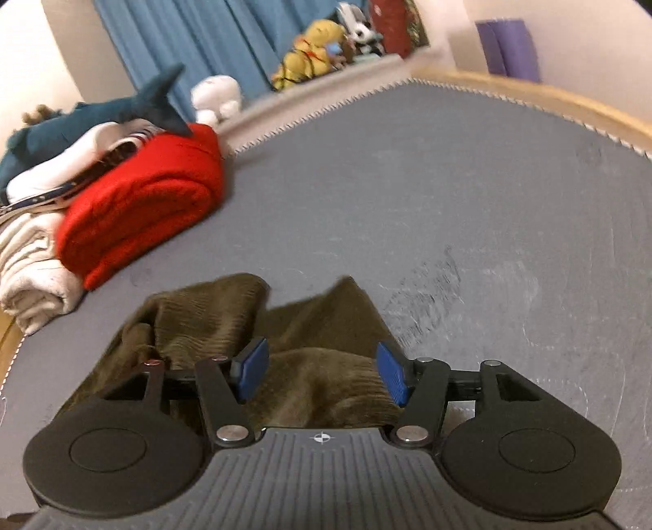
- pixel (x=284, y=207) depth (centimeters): 62.3
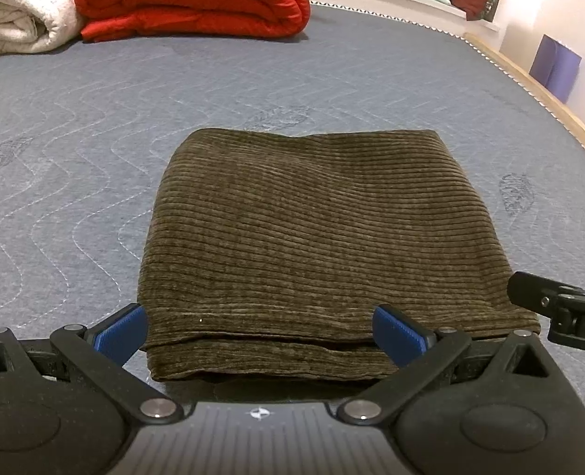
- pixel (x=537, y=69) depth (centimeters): 109.6
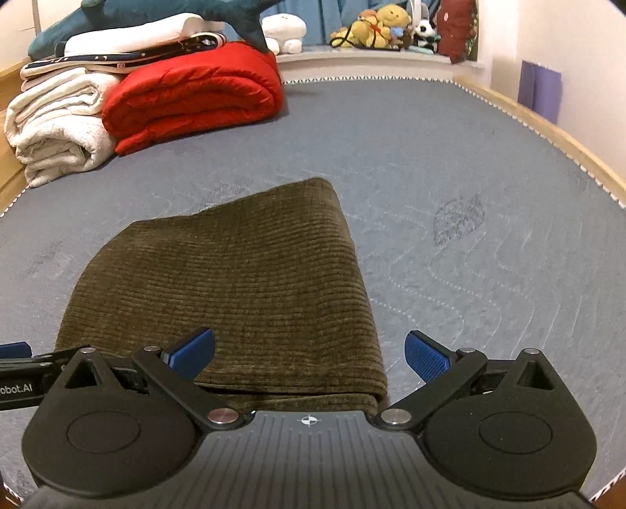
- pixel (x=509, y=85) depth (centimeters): 110.7
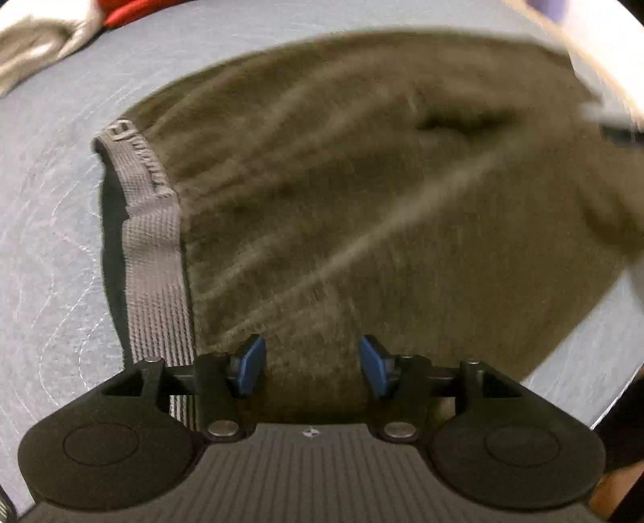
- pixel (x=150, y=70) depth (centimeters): 34.9
